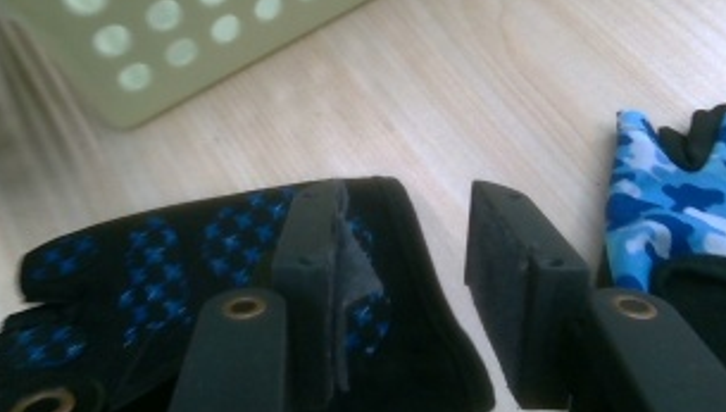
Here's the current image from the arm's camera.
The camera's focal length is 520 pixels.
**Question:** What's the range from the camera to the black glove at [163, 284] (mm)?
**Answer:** 135 mm

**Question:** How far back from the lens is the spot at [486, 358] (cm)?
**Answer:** 14 cm

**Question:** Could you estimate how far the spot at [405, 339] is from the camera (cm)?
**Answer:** 13 cm

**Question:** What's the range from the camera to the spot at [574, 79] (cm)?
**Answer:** 18 cm

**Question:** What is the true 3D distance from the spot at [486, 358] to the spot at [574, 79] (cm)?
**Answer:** 10 cm

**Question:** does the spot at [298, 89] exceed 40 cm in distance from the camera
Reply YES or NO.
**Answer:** NO

